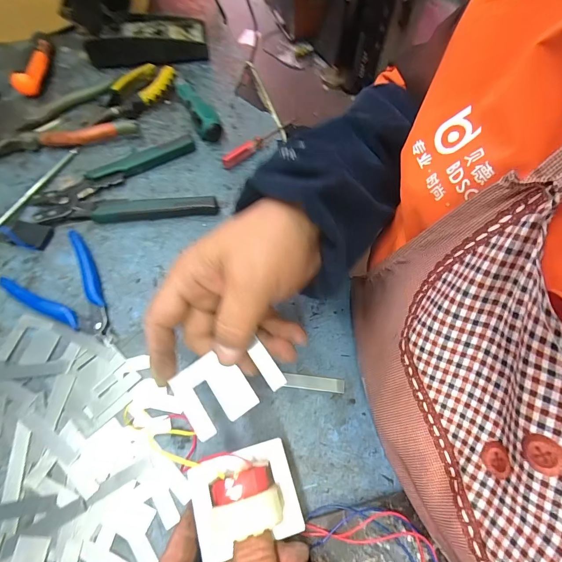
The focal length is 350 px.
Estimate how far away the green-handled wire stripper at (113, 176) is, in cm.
38.6
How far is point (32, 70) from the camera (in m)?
0.45
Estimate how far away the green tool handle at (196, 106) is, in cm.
43.8
